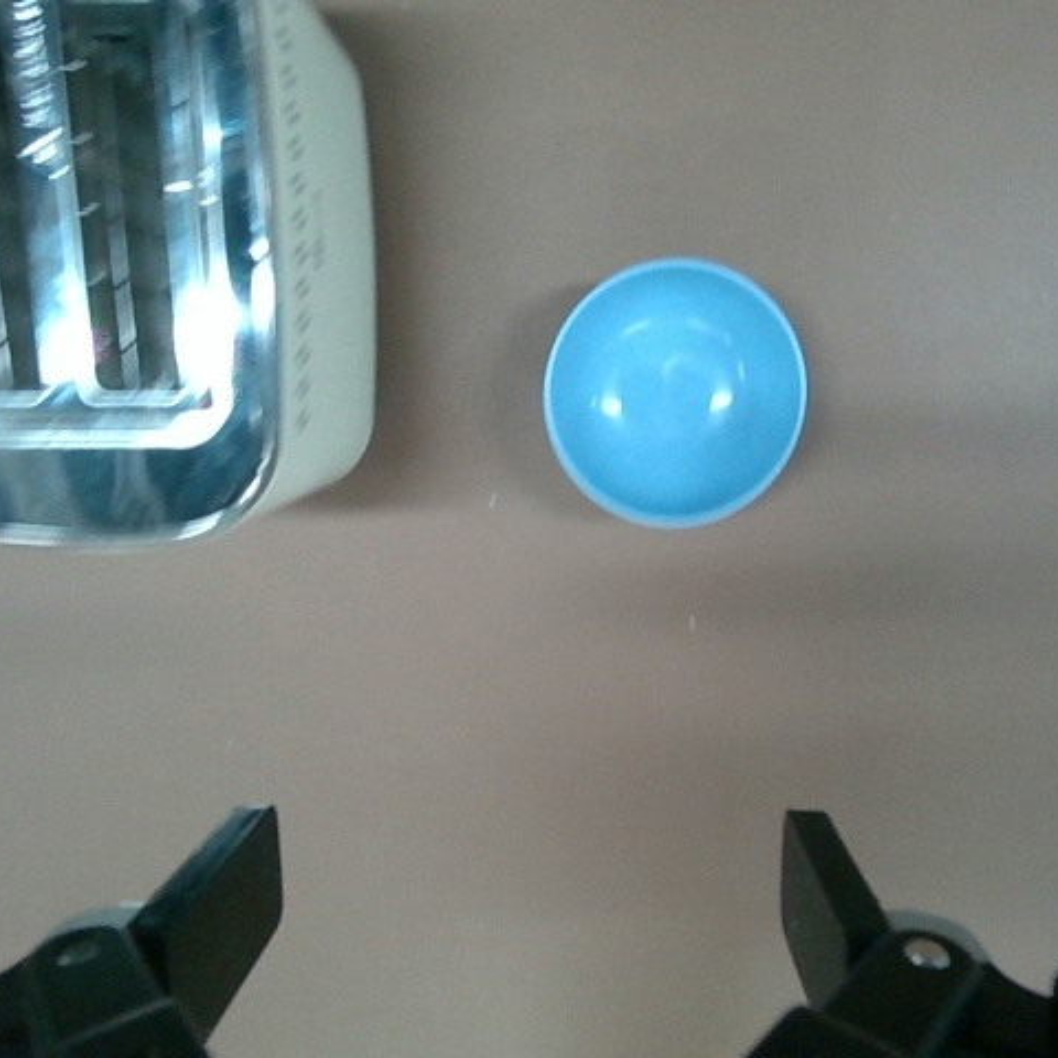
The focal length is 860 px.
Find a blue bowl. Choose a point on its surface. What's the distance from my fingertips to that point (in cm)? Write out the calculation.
Where the fingertips would meet: pixel (530, 861), depth ~ 16.4 cm
Blue bowl: pixel (677, 375), depth ~ 47.1 cm
Forward = object depth - fingertip depth = 47.1 - 16.4 = 30.7 cm
Right of the fingertips ~ 6.2 cm
Down from the fingertips ~ -15.2 cm
Distance = sqrt(forward**2 + right**2 + down**2) = sqrt(30.7**2 + 6.2**2 + (-15.2)**2) = 34.8 cm
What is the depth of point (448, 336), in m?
0.48
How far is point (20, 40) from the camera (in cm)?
30.4
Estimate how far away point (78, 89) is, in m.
0.31
